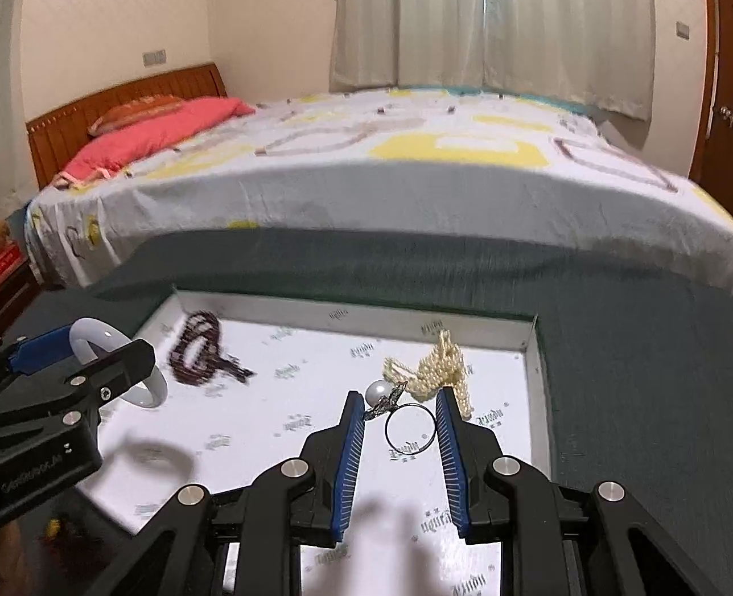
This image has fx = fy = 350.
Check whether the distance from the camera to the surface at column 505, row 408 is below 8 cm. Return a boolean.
false
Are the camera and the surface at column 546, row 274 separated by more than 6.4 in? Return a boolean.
true
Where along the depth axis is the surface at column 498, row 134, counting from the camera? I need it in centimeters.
57.6 cm
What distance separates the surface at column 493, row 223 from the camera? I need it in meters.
0.413 m
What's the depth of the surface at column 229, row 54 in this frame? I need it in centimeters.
171.0 cm
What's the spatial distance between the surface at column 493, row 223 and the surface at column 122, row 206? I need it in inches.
30.4 in
